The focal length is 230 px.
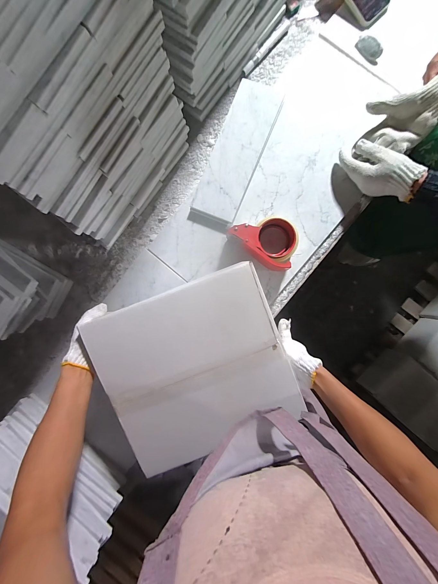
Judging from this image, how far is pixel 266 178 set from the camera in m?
0.531

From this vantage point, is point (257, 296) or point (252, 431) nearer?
point (252, 431)

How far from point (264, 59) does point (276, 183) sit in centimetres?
30.7

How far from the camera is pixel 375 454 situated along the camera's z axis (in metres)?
0.363

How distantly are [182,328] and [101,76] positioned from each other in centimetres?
38.9

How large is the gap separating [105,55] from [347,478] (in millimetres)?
558

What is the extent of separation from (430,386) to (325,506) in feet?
4.013

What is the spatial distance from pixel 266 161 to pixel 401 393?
128.9cm

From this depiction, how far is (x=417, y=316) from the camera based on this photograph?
114.4 cm

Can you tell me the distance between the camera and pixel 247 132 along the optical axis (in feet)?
1.700

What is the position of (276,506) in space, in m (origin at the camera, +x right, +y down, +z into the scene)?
(0.051, 0.189, 0.206)

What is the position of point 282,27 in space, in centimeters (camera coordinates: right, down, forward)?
(15.0, -62.5, 55.3)

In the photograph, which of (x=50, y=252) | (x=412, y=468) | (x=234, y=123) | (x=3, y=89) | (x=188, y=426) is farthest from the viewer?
(x=50, y=252)

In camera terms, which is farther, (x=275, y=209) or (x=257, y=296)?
(x=275, y=209)

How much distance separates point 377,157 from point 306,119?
0.187m

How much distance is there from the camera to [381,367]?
120.7cm

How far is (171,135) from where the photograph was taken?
48.8 cm

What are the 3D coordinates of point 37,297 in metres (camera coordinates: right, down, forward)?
(-0.402, 0.012, 0.518)

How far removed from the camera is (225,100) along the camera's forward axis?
22.08 inches

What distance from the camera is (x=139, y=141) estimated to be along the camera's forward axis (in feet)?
1.400

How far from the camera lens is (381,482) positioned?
8.70 inches

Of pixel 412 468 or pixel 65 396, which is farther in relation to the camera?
pixel 65 396

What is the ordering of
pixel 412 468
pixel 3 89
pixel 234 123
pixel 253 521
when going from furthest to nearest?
pixel 234 123 > pixel 412 468 > pixel 3 89 > pixel 253 521
